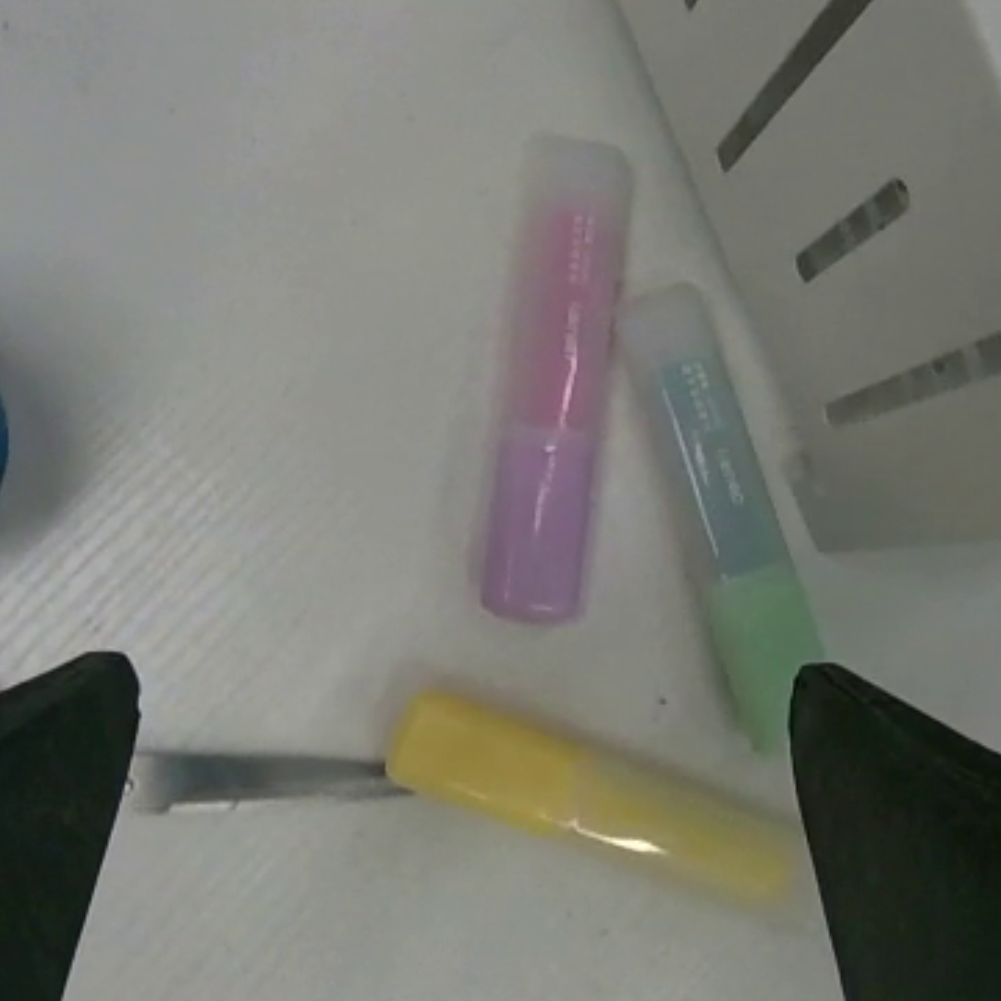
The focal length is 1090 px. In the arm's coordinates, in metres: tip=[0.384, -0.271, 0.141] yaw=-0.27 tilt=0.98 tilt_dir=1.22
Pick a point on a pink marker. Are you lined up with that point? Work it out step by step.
Pink marker: pixel (578, 181)
Where the gripper would land if lowered vertically: (416, 669)
Error right in the image ≈ 0.036 m
Error up in the image ≈ 0.120 m
Image right, in the arm's axes = (cos(yaw), sin(yaw)) = (cos(-0.27), sin(-0.27)) = (0.964, -0.267)
Image up, in the arm's axes = (-sin(yaw), cos(yaw)) = (0.267, 0.964)
Move = error right * image right + error up * image up = 0.036 * (0.964, -0.267) + 0.120 * (0.267, 0.964) = (0.067, 0.106) m
Target = tip + move = (0.384, -0.271) + (0.067, 0.106) = (0.451, -0.165) m
Length of the move = sqrt(0.067^2 + 0.106^2) = 0.125 m
Lined up (within 0.02 m)? 0.125 >= 0.02, so no
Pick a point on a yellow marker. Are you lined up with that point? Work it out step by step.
Yellow marker: pixel (467, 755)
Where the gripper would land if lowered vertically: (416, 669)
Error right in the image ≈ 0.010 m
Error up in the image ≈ -0.019 m
Image right, in the arm's axes = (cos(yaw), sin(yaw)) = (cos(-0.27), sin(-0.27)) = (0.964, -0.267)
Image up, in the arm's axes = (-sin(yaw), cos(yaw)) = (0.267, 0.964)
Move = error right * image right + error up * image up = 0.010 * (0.964, -0.267) + (-0.019) * (0.267, 0.964) = (0.005, -0.021) m
Target = tip + move = (0.384, -0.271) + (0.005, -0.021) = (0.389, -0.292) m
Length of the move = sqrt(0.005^2 + (-0.021)^2) = 0.022 m
Lined up (within 0.02 m)? 0.022 >= 0.02, so no
